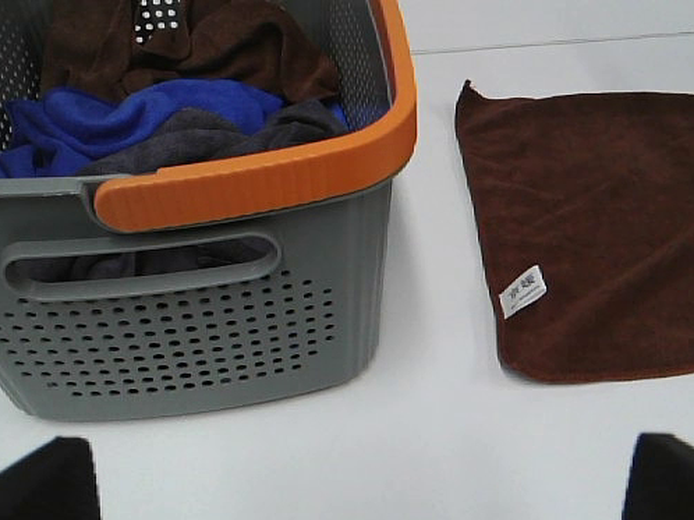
sideways offset the dark grey cloth seen at (199, 140) vs gripper
(Unit: centimeters) A rough figure will do.
Answer: Left 10 cm.
sideways offset the blue cloth seen at (130, 117) vs gripper
(Unit: centimeters) A rough figure will do.
Answer: Left 15 cm.
Determine if the end effector, advanced 90 cm along its pointing direction, would still be short of the blue cloth seen at (130, 117).
Answer: No.
How much up-down offset separates the dark grey cloth seen at (199, 140) from the TCP's approach line in the tool frame? (Unit: centimeters) A rough figure will do.
Answer: Up 1 cm.
How should the TCP move vertically in its camera image, up or down, to point straight at the blue cloth seen at (130, 117)?
Answer: Up.
